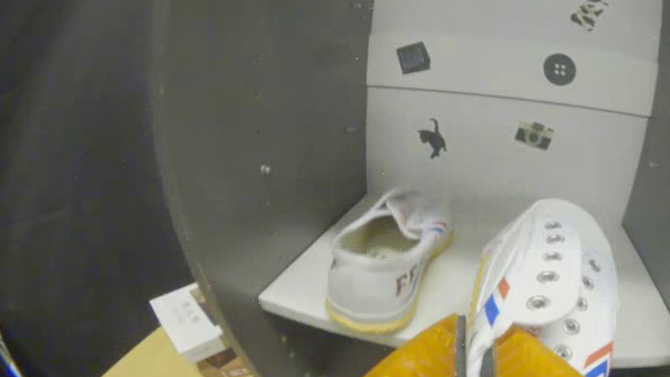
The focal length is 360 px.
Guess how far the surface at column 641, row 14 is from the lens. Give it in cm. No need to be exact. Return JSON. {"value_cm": 25}
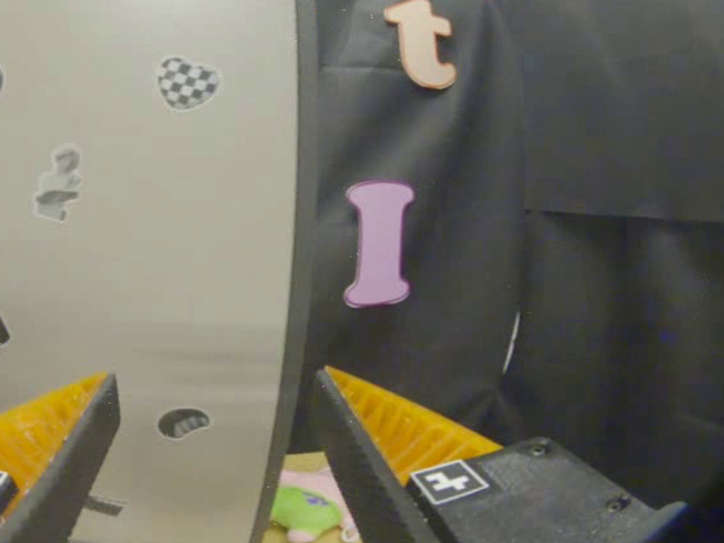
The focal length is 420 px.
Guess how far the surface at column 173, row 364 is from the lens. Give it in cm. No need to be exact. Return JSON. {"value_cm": 34}
